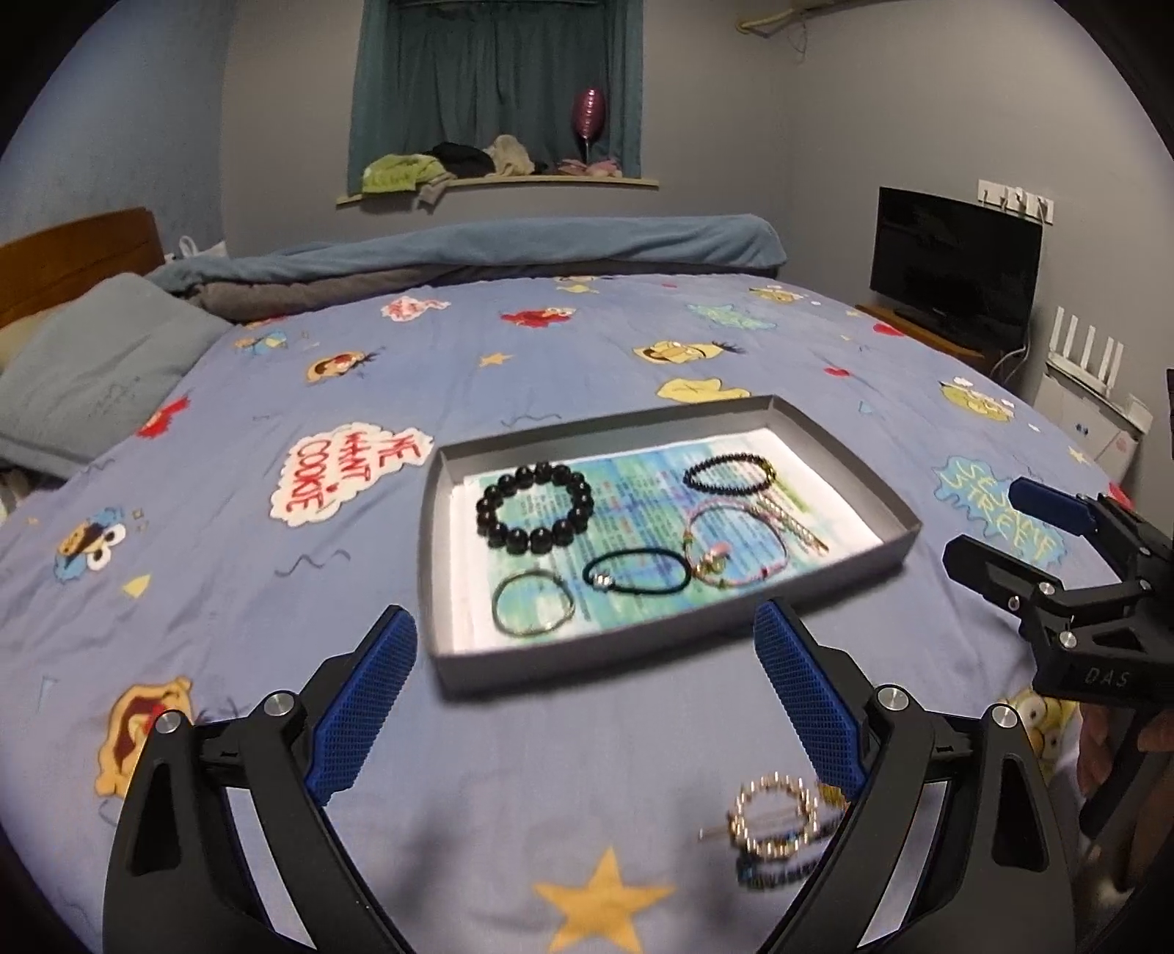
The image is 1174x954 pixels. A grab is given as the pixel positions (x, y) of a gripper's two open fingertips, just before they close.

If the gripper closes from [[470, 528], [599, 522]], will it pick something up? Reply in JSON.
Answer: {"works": true}

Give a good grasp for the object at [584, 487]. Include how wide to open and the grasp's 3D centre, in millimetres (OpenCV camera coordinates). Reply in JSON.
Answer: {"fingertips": [[471, 518], [599, 501]], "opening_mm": 90, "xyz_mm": [-36, 18, 312]}

